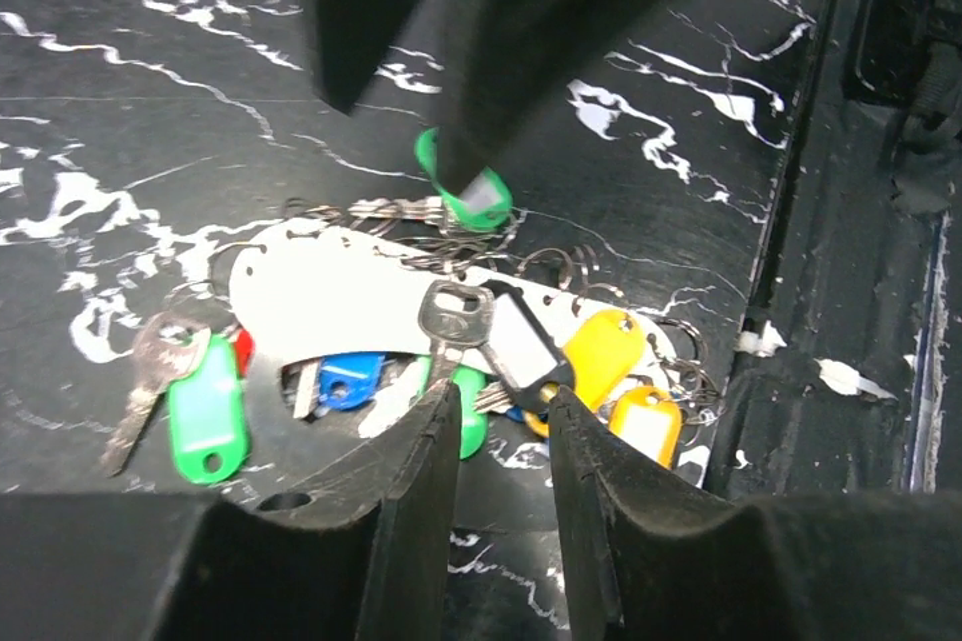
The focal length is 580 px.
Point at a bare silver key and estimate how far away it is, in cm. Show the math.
Position in the image: (457, 307)
Opposite edges: (421, 329), (484, 342)
Size in the image = √((484 − 421)² + (342 − 329)²) = 64 px
True size ≈ 2.1 cm
Distance = focal length × true size / size in the image = 580 × 2.1 / 64 = 19.0 cm
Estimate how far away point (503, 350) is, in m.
0.188
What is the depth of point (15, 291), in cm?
19.1
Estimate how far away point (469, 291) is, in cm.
18.9
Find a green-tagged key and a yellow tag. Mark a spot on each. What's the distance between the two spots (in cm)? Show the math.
Green-tagged key: at (205, 394), depth ≈ 18.4 cm
Yellow tag: at (603, 350), depth ≈ 19.4 cm
Offset across the image ≈ 12.9 cm
Depth offset = 19.4 − 18.4 = 1.0 cm
Total distance = √(offset across the image² + depth offset²) = √(12.9² + 1.0²) = 12.9 cm
